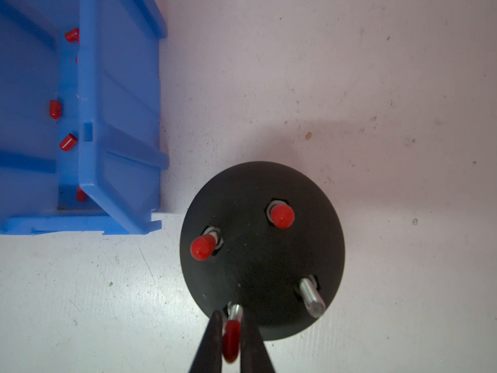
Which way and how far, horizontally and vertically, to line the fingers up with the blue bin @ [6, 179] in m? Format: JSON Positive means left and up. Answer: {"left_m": 0.223, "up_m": 0.006}
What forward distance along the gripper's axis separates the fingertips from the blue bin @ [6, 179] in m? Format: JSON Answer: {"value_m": 0.132}
